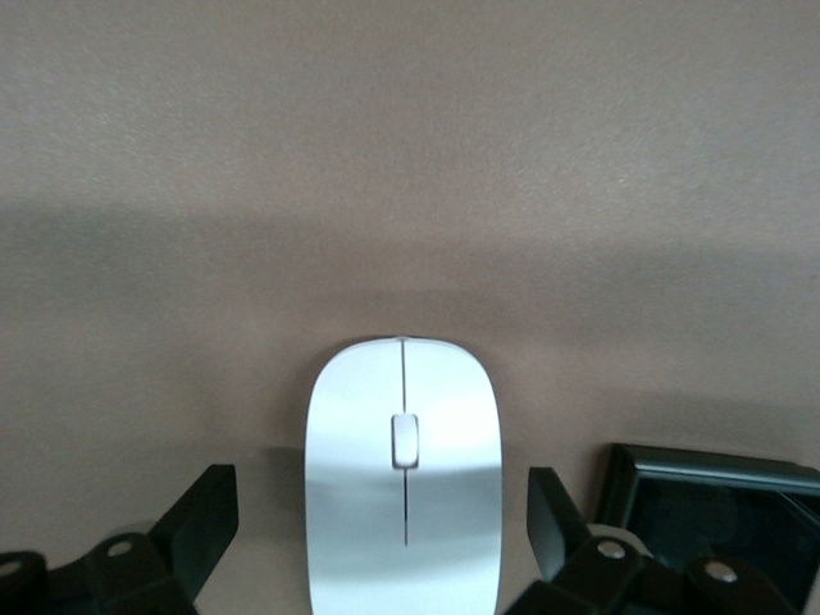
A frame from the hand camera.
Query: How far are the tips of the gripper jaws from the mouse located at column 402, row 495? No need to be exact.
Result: 3 centimeters
